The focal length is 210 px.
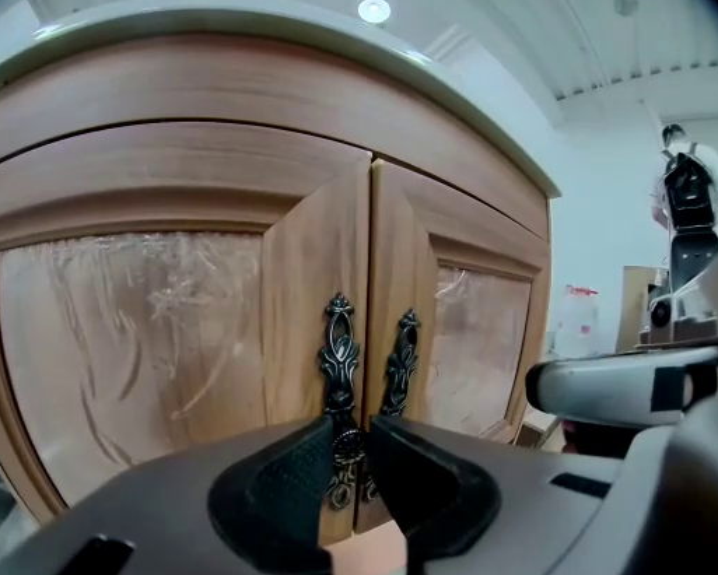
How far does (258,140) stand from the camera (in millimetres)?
95

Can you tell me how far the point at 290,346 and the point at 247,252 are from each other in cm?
5.4

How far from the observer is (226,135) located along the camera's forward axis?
0.279ft

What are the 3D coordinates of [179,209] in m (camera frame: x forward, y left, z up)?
(0.082, 0.086, 0.041)

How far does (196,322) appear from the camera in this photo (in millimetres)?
90

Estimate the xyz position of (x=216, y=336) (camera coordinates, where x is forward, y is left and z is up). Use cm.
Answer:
(9.4, 7.4, -2.4)

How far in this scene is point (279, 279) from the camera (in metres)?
0.105

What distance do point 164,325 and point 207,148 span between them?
0.301 feet

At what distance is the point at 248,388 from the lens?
0.324ft

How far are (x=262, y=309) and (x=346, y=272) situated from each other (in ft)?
0.162

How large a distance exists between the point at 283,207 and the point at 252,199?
0.017 metres

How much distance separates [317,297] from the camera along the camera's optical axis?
0.365ft

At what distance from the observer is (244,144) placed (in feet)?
0.299

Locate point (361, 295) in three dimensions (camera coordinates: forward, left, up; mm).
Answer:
(120, -2, -5)

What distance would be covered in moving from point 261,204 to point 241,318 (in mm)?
60

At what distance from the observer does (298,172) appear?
106 millimetres

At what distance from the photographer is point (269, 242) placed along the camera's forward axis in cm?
10.3

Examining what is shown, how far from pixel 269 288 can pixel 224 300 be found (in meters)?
0.024

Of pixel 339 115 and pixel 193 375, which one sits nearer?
pixel 193 375
